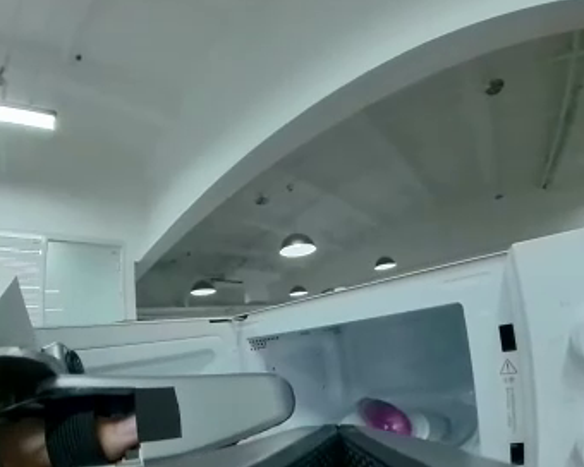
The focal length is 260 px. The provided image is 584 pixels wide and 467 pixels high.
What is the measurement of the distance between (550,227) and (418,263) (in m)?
2.714

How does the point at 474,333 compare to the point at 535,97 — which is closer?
the point at 474,333

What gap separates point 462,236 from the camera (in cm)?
444.2

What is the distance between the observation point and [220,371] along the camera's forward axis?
0.302 metres

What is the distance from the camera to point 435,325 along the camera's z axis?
40.2cm

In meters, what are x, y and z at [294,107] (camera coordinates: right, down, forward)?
(-0.002, -0.752, 1.559)

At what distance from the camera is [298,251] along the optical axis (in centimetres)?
359.8

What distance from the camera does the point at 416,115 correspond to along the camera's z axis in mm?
2731

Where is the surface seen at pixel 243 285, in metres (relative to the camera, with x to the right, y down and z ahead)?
(-1.134, 1.157, 5.894)

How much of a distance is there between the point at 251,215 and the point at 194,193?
78.75 inches

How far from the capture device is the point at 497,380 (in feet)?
0.465

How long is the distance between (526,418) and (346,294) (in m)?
0.200

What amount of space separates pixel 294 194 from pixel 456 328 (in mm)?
3607

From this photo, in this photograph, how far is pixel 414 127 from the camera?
288.5cm

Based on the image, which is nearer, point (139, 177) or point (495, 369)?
point (495, 369)

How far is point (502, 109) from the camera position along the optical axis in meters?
2.376

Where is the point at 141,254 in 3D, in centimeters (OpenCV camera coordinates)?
(-182.5, 18.9, 306.6)

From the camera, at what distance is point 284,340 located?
39.8 cm

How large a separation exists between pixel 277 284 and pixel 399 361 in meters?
5.936

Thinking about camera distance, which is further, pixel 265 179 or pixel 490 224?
pixel 490 224

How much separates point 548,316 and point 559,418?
0.240 ft

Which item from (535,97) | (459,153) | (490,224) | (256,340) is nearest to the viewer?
(256,340)

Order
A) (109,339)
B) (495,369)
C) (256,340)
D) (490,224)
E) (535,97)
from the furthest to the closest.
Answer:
(490,224), (535,97), (256,340), (109,339), (495,369)
